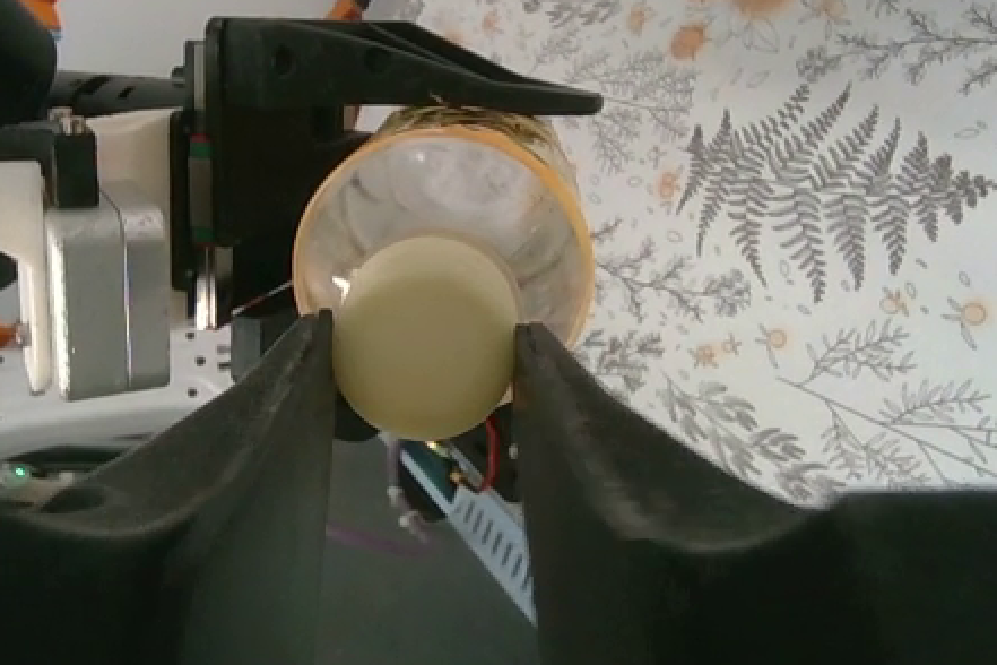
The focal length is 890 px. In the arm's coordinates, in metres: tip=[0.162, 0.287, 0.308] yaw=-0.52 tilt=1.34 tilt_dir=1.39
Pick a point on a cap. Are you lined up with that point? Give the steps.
Cap: at (428, 333)
Going straight down, the gripper lands at: (425, 334)
Gap right in the image ≈ 0.005 m
Gap up in the image ≈ -0.001 m
Image right, in the arm's axes = (cos(yaw), sin(yaw)) = (cos(-0.52), sin(-0.52)) = (0.868, -0.497)
Image up, in the arm's axes = (-sin(yaw), cos(yaw)) = (0.497, 0.868)
Move = gap right × image right + gap up × image up = 0.005 × (0.868, -0.497) + (-0.001) × (0.497, 0.868) = (0.004, -0.003) m
Goal = tip + move = (0.162, 0.287) + (0.004, -0.003) = (0.166, 0.284) m
Distance to move = √(0.004² + (-0.003)²) = 0.005 m
Lined up (within 0.02 m)? 0.005 < 0.02, so yes
